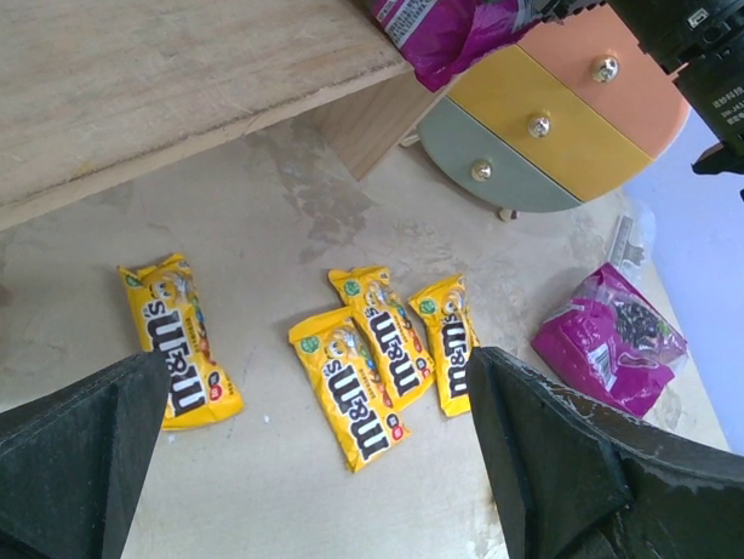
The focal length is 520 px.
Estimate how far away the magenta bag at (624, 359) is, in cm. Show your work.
Real size ≈ 12.7 cm
Edges: (568, 303), (660, 395)
Size in pixels = √((660 - 568)² + (395 - 303)²) = 130 px
Distance from the camera = focal length × real size / size in pixels = 520 × 12.7 / 130 = 50.8 cm
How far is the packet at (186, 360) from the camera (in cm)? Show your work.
Real size ≈ 11.9 cm
Edges: (161, 263), (204, 425)
Size in pixels = √((204 - 161)² + (425 - 263)²) = 168 px
Distance from the camera = focal length × real size / size in pixels = 520 × 11.9 / 168 = 36.8 cm
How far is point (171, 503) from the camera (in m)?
0.340
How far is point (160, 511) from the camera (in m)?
0.335
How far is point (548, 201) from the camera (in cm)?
55.5
